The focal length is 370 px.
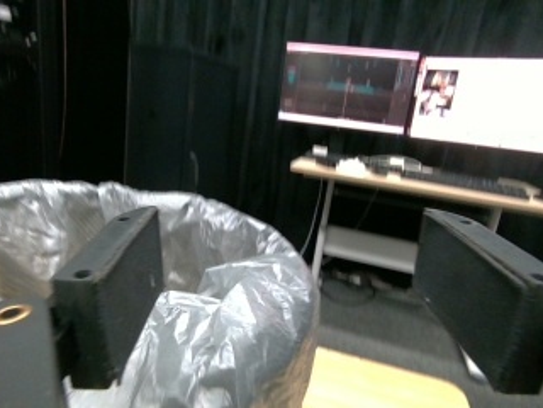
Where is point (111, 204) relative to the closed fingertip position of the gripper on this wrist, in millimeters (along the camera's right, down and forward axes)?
(-124, -6, 159)

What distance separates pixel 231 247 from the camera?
0.246 metres

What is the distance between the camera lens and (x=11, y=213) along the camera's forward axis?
0.240 metres

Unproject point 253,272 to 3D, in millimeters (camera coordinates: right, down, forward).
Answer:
(-8, 29, 157)

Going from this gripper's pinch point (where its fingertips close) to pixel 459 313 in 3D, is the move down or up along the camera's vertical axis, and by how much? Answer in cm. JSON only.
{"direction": "down", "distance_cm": 1.8}

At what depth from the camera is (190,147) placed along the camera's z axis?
1.587 m

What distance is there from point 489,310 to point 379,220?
6.469ft

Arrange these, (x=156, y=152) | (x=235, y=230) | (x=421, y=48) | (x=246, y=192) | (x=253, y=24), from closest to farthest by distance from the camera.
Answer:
1. (x=235, y=230)
2. (x=156, y=152)
3. (x=421, y=48)
4. (x=253, y=24)
5. (x=246, y=192)

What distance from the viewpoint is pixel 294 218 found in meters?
2.163

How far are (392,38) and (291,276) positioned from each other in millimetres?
1965

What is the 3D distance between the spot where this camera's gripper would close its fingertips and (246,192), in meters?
2.152

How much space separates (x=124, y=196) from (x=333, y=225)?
179.9 centimetres

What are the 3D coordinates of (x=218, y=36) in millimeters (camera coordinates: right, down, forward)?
(-309, -958, 2094)

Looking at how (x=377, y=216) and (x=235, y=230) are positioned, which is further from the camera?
(x=377, y=216)

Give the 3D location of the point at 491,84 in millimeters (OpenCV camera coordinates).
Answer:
(888, -485, 1524)

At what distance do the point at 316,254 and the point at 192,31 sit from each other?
145.6 centimetres

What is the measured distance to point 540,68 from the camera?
1.431 metres

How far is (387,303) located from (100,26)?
5.954 ft

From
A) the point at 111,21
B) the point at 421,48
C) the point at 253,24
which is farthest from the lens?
the point at 253,24

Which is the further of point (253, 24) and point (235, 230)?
point (253, 24)

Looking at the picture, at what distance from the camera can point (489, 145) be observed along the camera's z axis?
1558mm

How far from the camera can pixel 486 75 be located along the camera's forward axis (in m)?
1.529

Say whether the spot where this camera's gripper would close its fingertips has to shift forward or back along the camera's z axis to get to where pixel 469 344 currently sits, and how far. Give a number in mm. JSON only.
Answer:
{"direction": "back", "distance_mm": 31}

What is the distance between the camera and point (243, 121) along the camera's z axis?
214.6 cm

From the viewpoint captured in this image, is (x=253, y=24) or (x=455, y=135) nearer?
(x=455, y=135)

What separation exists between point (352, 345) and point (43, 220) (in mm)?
1538

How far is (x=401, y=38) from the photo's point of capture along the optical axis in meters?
1.827
